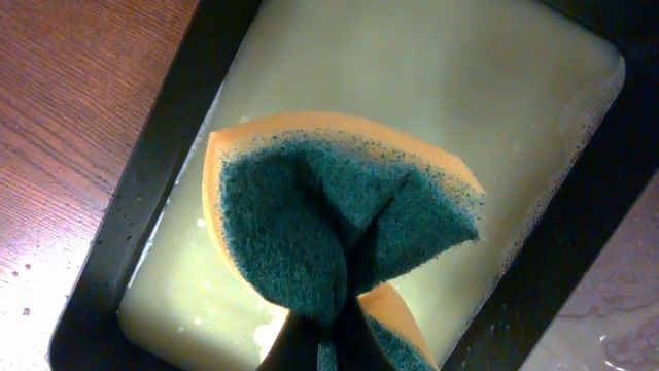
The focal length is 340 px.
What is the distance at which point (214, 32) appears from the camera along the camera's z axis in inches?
5.77

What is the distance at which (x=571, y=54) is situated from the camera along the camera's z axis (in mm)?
163

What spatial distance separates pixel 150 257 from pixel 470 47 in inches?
7.86

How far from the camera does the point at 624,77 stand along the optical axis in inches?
6.31

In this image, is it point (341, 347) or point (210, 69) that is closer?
point (341, 347)

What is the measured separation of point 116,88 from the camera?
177 millimetres

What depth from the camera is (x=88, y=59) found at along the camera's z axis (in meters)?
0.176

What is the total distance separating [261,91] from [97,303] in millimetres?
134

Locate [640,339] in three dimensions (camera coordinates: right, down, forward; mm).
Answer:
(170, 84, 181)

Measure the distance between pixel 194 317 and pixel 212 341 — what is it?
0.017 m

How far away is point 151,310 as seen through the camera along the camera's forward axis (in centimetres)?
18.6

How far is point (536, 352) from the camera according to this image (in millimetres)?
185

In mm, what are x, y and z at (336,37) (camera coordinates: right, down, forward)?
(3, -74, 167)

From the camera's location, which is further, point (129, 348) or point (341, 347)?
point (129, 348)

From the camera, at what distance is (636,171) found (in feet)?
0.443

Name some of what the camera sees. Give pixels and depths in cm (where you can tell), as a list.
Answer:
- small black-rimmed tray (155, 175): 16.0 cm
- wooden table (62, 124): 18.0 cm
- folded orange-and-green sponge (330, 207)

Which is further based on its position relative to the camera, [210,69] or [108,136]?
[108,136]

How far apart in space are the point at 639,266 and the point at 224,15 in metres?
0.244
